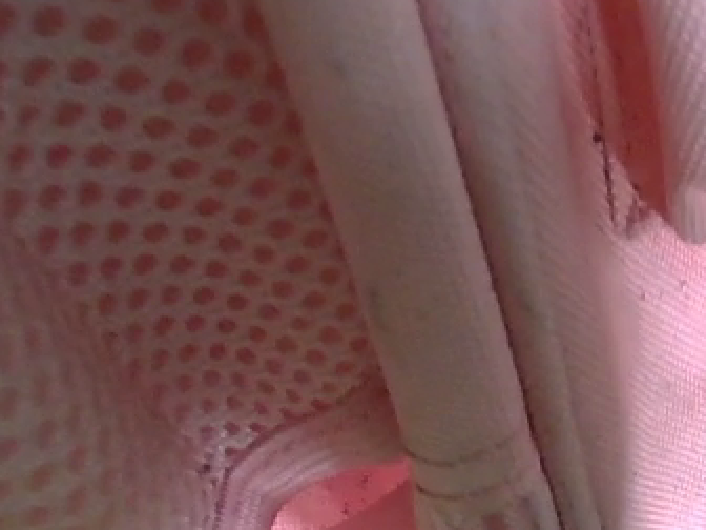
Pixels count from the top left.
At which pixel can you see a strap, and how far away, in millimeters?
Answer:
(414, 247), 70 mm
